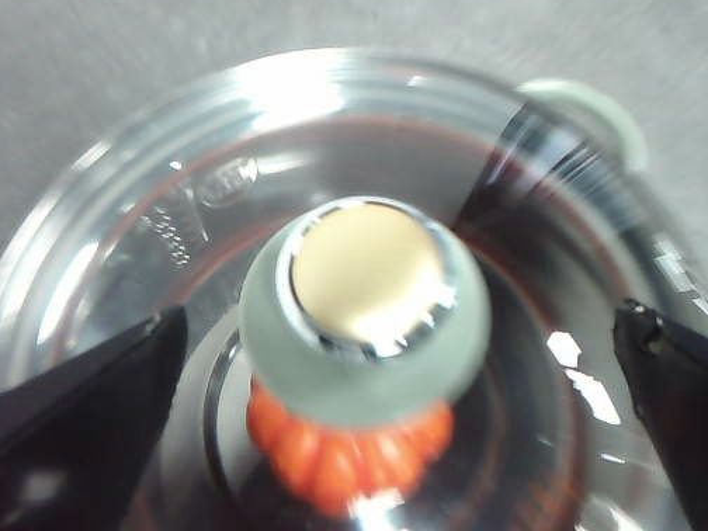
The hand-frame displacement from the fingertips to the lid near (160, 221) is 9.5 centimetres left, 2.5 centimetres down and 11.5 centimetres forward.
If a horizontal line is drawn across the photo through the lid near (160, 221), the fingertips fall below it.
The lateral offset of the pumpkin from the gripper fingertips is 2.7 centimetres left.
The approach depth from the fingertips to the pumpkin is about 6.7 centimetres.
